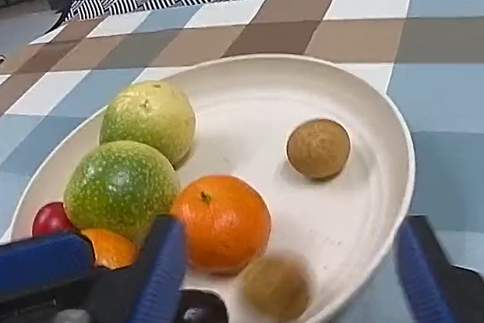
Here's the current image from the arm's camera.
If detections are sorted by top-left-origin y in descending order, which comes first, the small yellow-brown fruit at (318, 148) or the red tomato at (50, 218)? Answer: the red tomato
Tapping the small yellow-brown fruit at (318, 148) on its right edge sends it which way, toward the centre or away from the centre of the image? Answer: toward the centre
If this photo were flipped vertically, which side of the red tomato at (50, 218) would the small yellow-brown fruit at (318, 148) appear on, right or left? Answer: right
